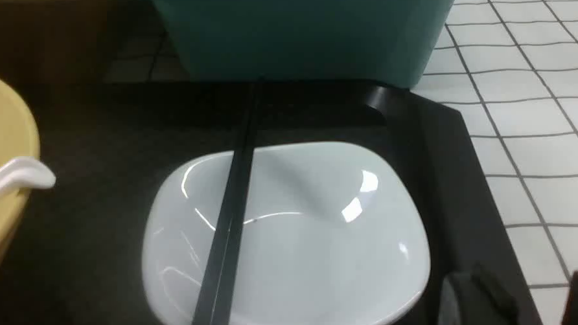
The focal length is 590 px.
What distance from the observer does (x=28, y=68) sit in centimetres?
40.8

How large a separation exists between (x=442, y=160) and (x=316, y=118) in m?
0.106

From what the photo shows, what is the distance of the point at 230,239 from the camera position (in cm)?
27.8

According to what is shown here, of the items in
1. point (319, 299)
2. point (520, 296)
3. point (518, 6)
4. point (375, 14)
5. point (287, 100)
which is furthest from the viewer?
point (518, 6)

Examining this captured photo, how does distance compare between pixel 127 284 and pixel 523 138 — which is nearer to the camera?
pixel 127 284

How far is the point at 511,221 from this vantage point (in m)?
0.324

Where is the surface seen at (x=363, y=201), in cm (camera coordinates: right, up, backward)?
(3.9, -2.0, -30.4)

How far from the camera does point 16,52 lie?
0.396 metres

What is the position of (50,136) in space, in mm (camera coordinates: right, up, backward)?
(-154, 17, -388)

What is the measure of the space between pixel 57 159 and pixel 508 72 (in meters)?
0.323

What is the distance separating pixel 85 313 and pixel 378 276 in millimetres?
138

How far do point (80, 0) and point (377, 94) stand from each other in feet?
0.647

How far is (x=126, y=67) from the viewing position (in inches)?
18.11

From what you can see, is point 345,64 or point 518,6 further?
point 518,6

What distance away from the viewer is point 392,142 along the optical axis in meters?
0.371

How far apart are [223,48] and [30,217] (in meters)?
0.157

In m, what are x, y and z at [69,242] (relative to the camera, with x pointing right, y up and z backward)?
(-0.116, -0.042, -0.316)

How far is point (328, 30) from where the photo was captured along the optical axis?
1.216 ft

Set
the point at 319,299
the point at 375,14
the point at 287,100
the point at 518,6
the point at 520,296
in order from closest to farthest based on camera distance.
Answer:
the point at 520,296, the point at 319,299, the point at 375,14, the point at 287,100, the point at 518,6

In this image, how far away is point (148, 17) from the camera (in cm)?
52.4

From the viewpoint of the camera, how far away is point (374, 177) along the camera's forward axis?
0.993 feet

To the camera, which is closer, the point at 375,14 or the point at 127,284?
the point at 127,284

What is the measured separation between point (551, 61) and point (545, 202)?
162 millimetres
